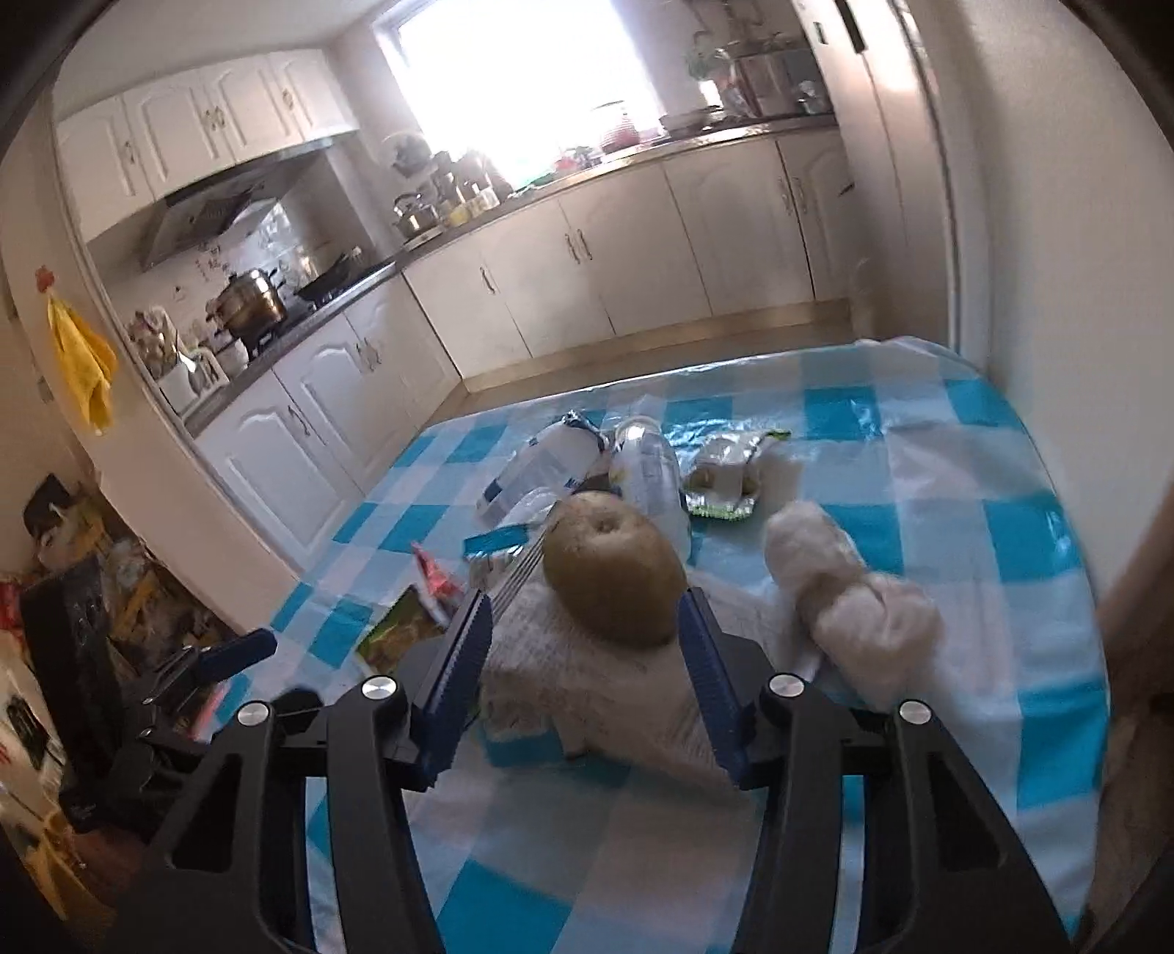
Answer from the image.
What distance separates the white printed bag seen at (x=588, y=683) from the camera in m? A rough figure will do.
roughly 0.16 m

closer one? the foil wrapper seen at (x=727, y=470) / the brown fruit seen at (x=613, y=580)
the brown fruit

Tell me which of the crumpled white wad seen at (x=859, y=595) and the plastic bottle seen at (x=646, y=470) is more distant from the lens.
the plastic bottle

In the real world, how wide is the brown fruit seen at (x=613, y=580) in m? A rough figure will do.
roughly 0.05 m

